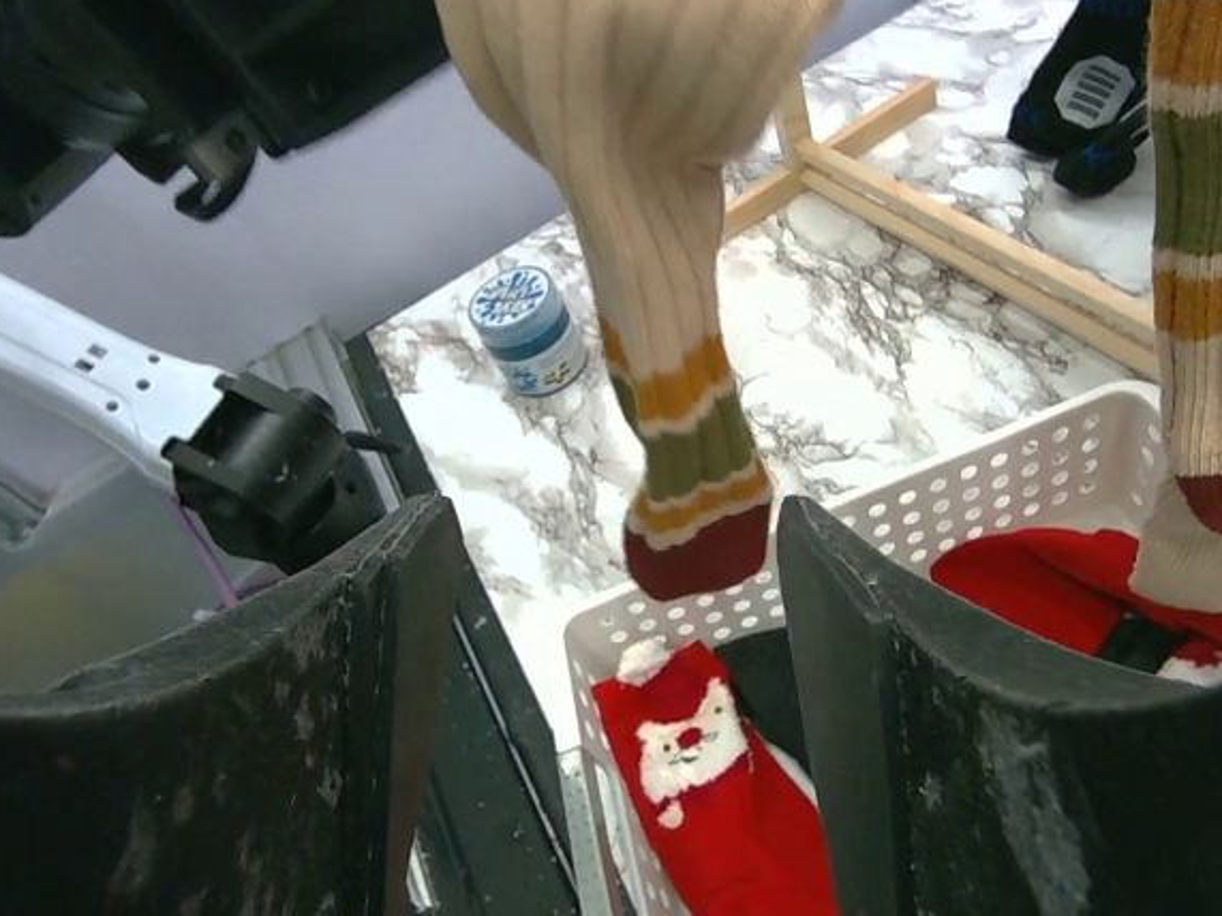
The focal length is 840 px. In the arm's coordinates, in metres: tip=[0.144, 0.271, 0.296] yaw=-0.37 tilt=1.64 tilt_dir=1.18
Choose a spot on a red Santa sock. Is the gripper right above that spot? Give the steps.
Red Santa sock: pixel (694, 767)
Where the gripper would land: below the image
Offset right in the image ≈ -0.051 m
Offset up in the image ≈ 0.054 m
Image right, in the arm's axes = (cos(yaw), sin(yaw)) = (cos(-0.37), sin(-0.37)) = (0.932, -0.362)
Image up, in the arm's axes = (-sin(yaw), cos(yaw)) = (0.362, 0.932)
Move = offset right × image right + offset up × image up = -0.051 × (0.932, -0.362) + 0.054 × (0.362, 0.932) = (-0.028, 0.069) m
New position = tip + move = (0.144, 0.271) + (-0.028, 0.069) = (0.116, 0.340) m
Distance to move = √((-0.028)² + 0.069²) = 0.074 m
Lined up (within 0.02 m)? 0.074 ≥ 0.02, so no
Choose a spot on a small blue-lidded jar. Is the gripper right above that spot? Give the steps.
Small blue-lidded jar: pixel (527, 326)
Where the gripper would land: below the image
Offset right in the image ≈ -0.144 m
Offset up in the image ≈ 0.346 m
Image right, in the arm's axes = (cos(yaw), sin(yaw)) = (cos(-0.37), sin(-0.37)) = (0.932, -0.362)
Image up, in the arm's axes = (-sin(yaw), cos(yaw)) = (0.362, 0.932)
Move = offset right × image right + offset up × image up = -0.144 × (0.932, -0.362) + 0.346 × (0.362, 0.932) = (-0.009, 0.375) m
New position = tip + move = (0.144, 0.271) + (-0.009, 0.375) = (0.135, 0.646) m
Distance to move = √((-0.009)² + 0.375²) = 0.375 m
Lined up (within 0.02 m)? 0.375 ≥ 0.02, so no
